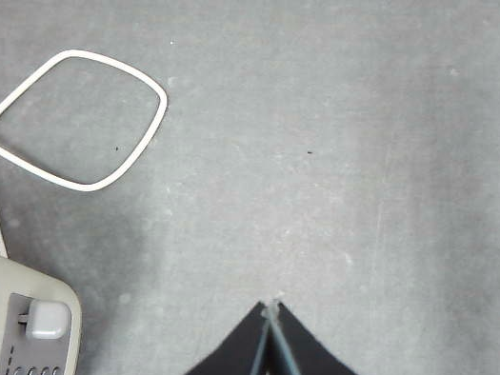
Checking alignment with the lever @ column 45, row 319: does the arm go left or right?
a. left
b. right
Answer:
a. left
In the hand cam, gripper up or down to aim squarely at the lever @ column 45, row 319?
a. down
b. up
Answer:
a. down
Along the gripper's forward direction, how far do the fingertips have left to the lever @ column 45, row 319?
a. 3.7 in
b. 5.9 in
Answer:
b. 5.9 in
